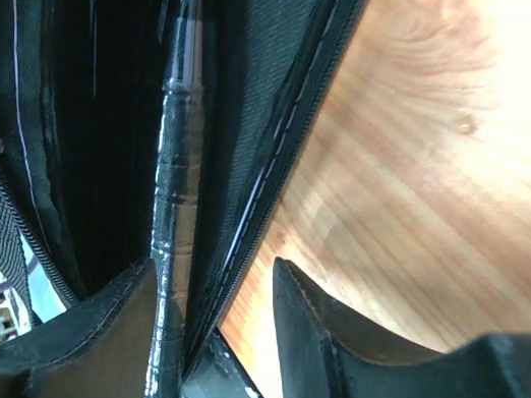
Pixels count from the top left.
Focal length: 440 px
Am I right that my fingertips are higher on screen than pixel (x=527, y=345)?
yes
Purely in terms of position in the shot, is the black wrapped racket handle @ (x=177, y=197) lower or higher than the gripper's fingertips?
higher
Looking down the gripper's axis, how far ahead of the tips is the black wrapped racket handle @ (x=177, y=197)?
~1.8 cm
